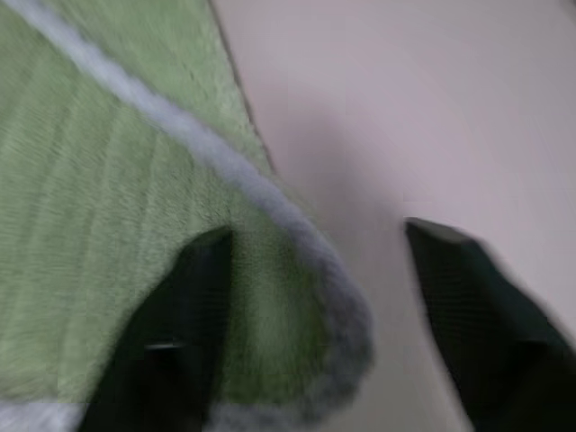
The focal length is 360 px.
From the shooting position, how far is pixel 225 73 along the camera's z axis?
0.418ft

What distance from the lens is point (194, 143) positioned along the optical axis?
0.108 m

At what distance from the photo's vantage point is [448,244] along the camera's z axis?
7.9 centimetres

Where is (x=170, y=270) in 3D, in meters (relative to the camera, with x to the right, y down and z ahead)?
(-0.024, 0.012, 0.075)

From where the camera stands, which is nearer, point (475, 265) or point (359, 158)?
point (475, 265)

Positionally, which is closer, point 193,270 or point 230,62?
point 193,270

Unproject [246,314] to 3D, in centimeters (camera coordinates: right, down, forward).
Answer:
(-0.9, 2.5, 9.0)

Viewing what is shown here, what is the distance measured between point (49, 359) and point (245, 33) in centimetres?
12.8

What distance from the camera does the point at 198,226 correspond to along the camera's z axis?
0.326ft

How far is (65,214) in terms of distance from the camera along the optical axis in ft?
0.311

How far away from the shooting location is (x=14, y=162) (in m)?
0.098

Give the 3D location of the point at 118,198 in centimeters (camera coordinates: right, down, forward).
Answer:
(-4.6, -0.5, 9.9)

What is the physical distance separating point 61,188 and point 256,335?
0.067m

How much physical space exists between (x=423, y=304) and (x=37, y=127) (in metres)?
0.118

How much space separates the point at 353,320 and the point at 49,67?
120 mm

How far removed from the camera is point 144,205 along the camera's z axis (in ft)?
0.327

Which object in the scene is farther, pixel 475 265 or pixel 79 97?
pixel 79 97

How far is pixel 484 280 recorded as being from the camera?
69 millimetres

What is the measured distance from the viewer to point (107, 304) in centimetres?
8.9

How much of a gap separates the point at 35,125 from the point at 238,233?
0.070 metres
